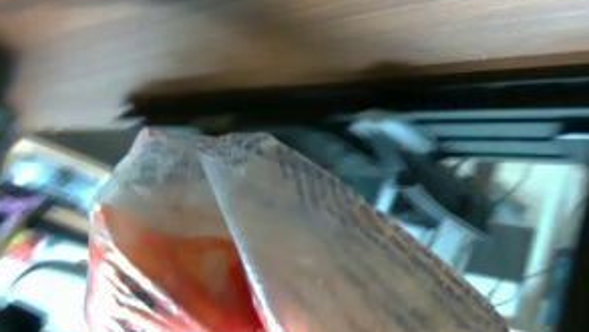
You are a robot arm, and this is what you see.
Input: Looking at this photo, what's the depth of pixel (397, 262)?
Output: 0.093 m
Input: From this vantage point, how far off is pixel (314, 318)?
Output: 0.087 m
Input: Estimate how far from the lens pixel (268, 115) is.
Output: 0.383 m
